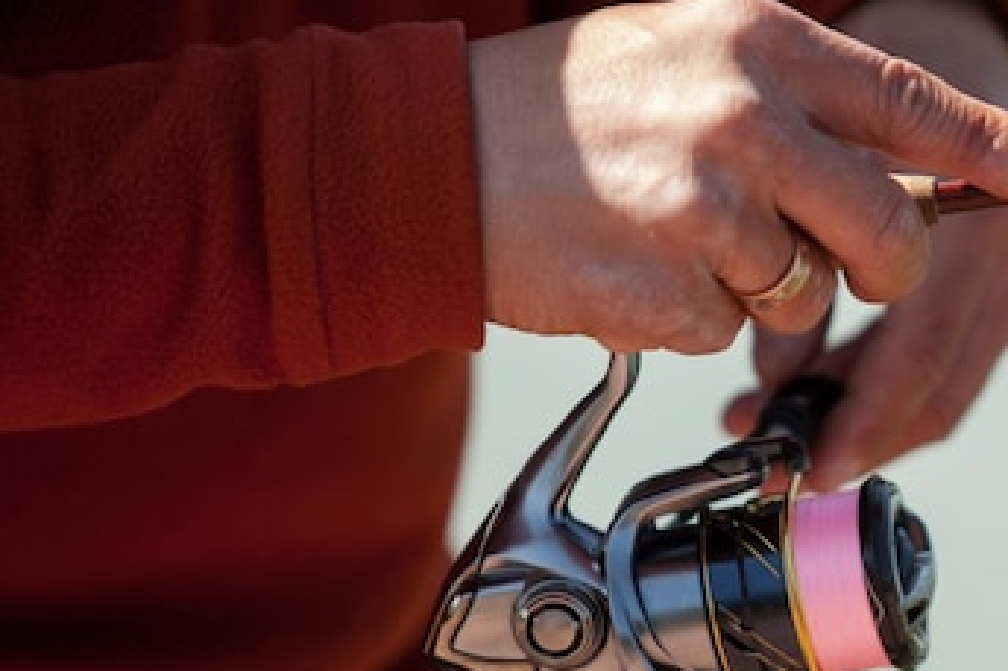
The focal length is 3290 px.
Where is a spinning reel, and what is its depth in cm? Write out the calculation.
Pixel: (695, 584)
Edge pixels: (455, 572), (930, 596)
Span in pixels = √((930 − 455)² + (596 − 572)²) = 476 px
Actual span ≈ 11.9 cm
Distance from the camera = focal length × actual span ÷ span in pixels = 3290 × 11.9 ÷ 476 = 82.2 cm
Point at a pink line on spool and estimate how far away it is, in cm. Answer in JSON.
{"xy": [833, 584], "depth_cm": 81.4}
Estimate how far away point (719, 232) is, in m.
0.738
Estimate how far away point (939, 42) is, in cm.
94.2
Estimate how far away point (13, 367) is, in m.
0.731
